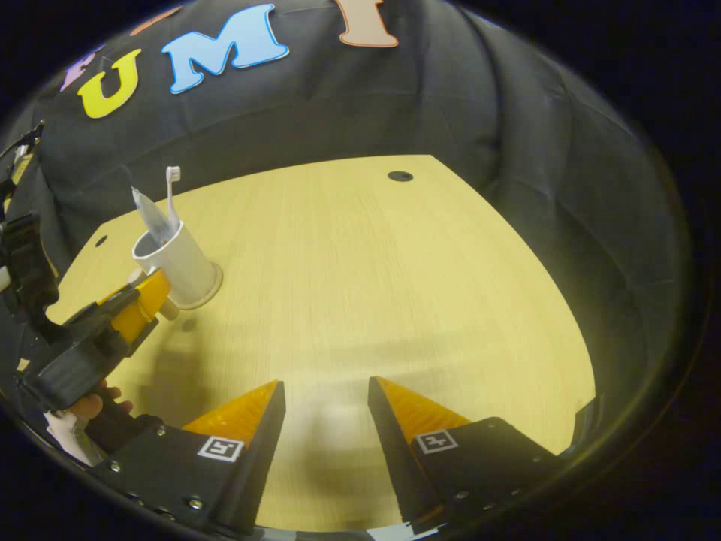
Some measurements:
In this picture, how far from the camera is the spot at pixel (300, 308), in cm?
26.9
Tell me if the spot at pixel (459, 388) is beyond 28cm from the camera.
nope
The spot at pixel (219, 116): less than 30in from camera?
yep
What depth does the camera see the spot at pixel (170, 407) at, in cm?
16.6
